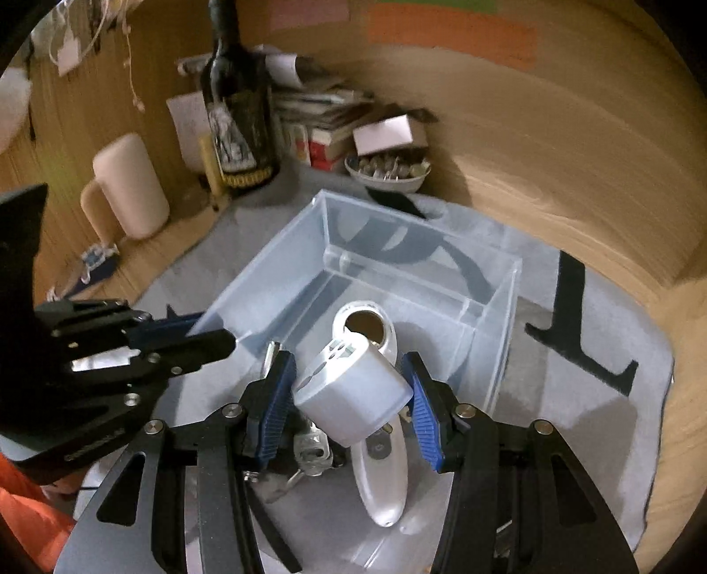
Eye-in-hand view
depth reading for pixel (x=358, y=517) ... 0.13 meters
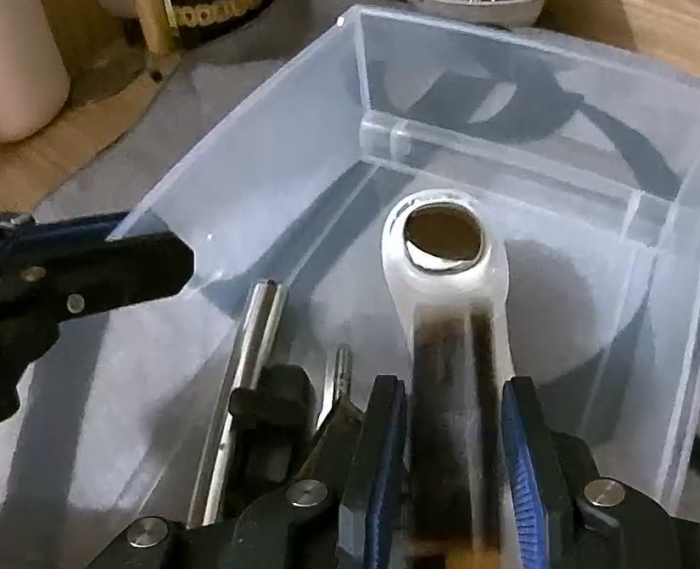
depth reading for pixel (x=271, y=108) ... 0.19 meters
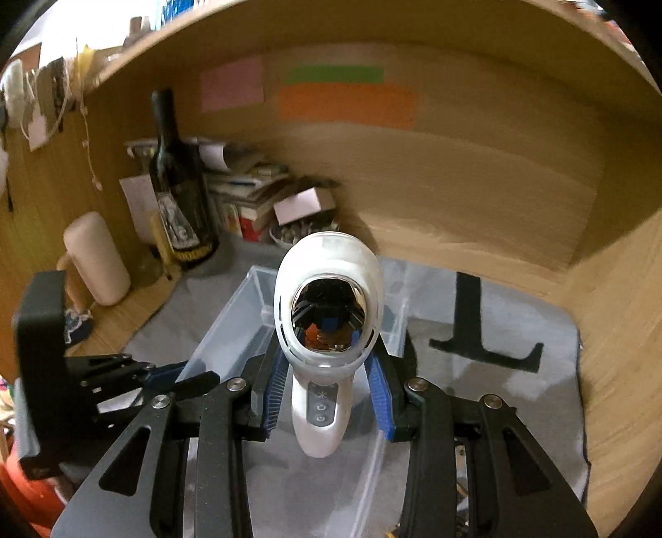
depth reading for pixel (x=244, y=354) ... 0.27 meters
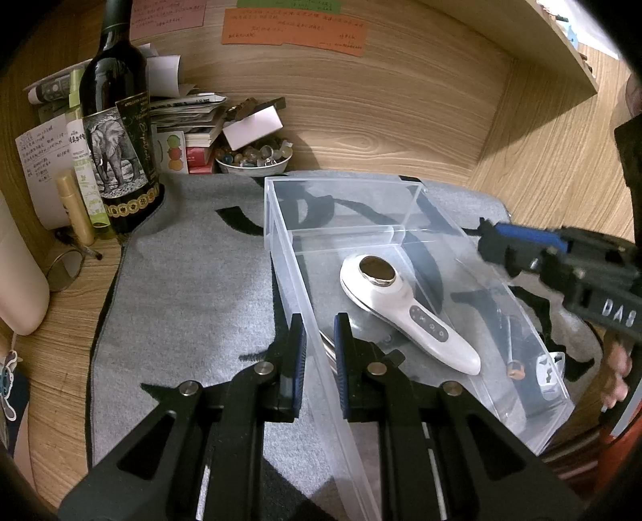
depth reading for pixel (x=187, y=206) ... 0.25 meters
